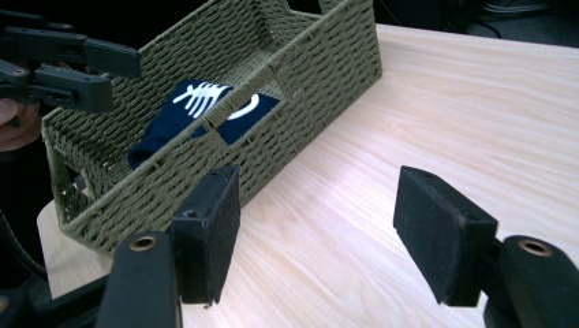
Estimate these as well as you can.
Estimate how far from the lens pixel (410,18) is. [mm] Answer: 1314 mm
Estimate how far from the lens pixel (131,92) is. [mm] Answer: 452 mm
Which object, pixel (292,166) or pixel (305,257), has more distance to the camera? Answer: Pixel (292,166)
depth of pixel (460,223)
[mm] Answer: 67 mm
